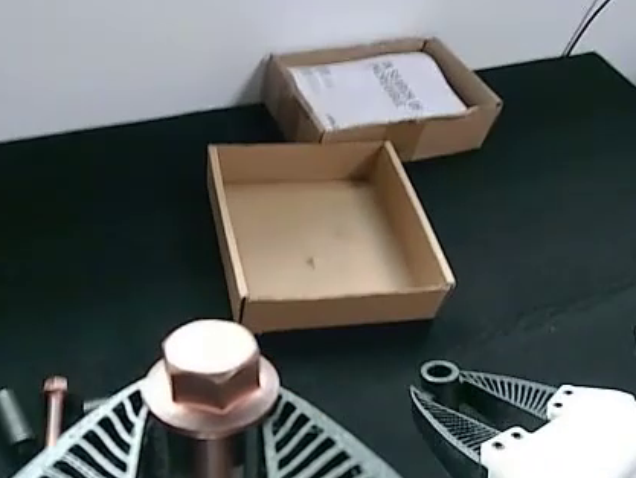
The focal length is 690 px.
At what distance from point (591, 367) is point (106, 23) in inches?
17.99

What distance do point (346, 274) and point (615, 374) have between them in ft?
0.707

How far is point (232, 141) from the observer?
612mm

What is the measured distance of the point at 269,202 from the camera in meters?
0.565

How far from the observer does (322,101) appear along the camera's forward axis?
614mm

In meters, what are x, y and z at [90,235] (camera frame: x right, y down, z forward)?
(-0.167, -0.003, 0.498)

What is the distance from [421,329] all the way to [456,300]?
4.7cm

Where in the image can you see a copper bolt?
(218, 367)

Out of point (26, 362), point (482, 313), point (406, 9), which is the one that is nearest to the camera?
point (26, 362)

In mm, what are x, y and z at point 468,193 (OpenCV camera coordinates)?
(136, -41, 645)

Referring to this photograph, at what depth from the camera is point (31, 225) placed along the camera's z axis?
1.608 feet

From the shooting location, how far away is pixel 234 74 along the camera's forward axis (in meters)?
0.632

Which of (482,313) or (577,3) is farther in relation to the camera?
(577,3)

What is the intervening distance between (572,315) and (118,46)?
0.425m

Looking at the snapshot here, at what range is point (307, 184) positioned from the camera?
59.1cm

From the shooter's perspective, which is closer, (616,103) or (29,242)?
(29,242)

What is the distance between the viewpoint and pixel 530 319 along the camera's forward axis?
557 millimetres

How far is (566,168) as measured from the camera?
711 millimetres
